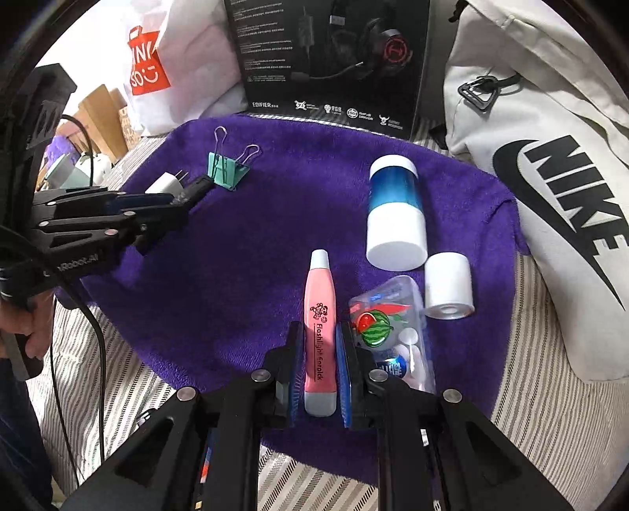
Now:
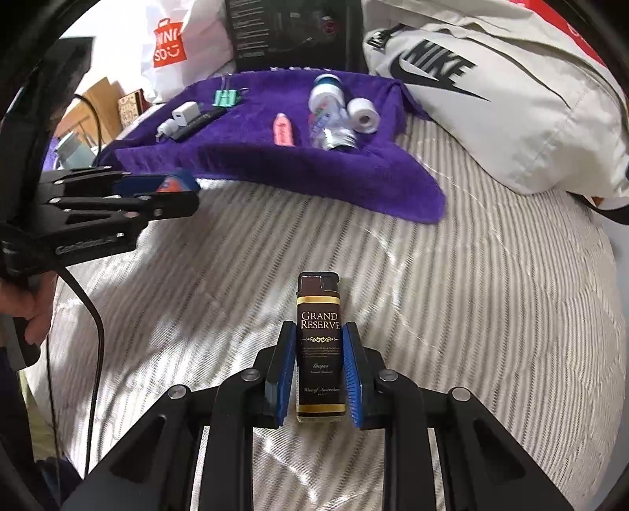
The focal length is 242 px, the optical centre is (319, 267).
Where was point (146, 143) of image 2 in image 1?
hidden
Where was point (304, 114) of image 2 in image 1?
[353, 248]
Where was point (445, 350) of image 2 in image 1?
out of view
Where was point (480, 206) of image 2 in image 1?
[543, 430]
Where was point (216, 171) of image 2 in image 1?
hidden
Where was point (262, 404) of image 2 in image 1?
on the gripper
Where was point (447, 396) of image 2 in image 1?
on the gripper
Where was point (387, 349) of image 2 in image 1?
out of view
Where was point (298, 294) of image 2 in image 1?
out of view
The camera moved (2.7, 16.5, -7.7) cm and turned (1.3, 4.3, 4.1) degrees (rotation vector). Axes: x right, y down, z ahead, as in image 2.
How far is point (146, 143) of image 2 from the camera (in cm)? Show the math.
In image 1: hidden, so can't triangulate
Estimated depth ≈ 23.1 cm
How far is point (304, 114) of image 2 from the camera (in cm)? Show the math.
In image 1: (353, 248)
Lens distortion: too large to triangulate
Estimated depth ≈ 23.6 cm
